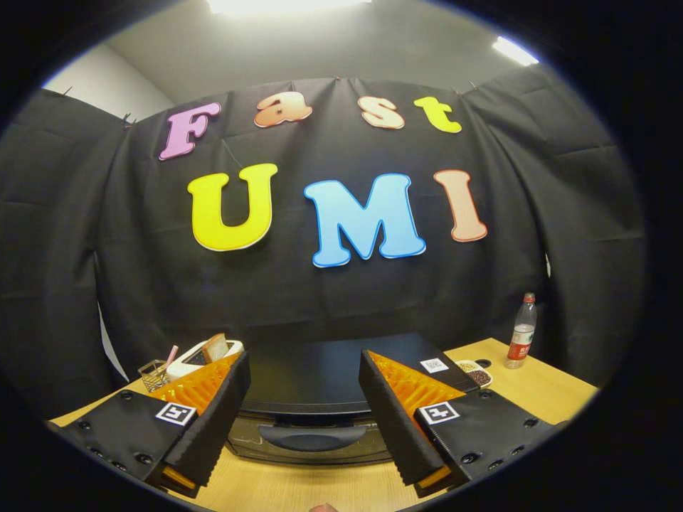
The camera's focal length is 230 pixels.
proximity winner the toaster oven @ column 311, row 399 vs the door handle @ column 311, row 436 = door handle
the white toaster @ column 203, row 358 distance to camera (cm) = 37
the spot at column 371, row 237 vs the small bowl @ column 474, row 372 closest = small bowl @ column 474, row 372
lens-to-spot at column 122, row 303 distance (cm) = 56
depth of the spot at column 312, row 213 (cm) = 69
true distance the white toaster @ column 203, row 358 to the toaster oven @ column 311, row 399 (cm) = 30
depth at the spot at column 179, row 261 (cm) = 62
